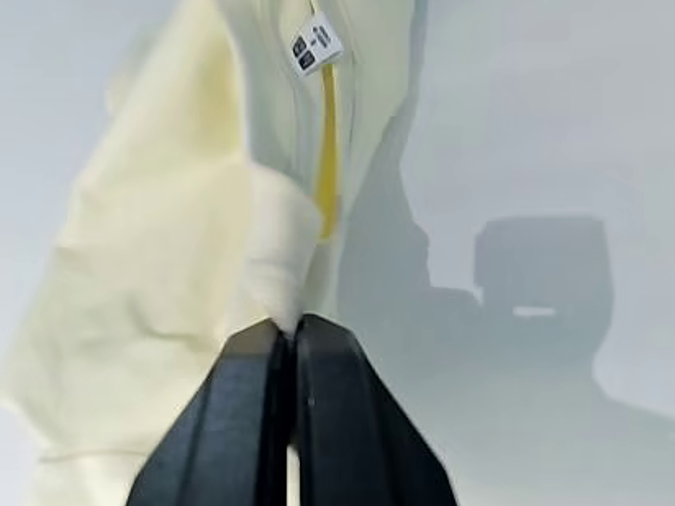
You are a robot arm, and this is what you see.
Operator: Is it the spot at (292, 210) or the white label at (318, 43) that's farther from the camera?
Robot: the white label at (318, 43)
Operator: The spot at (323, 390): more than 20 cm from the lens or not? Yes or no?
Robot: no
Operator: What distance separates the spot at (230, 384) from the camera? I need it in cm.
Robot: 6.9 cm
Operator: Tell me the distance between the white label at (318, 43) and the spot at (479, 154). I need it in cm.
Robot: 9.7 cm
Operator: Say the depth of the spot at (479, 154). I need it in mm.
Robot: 238 mm
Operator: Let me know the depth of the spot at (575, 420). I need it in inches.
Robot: 6.9 in
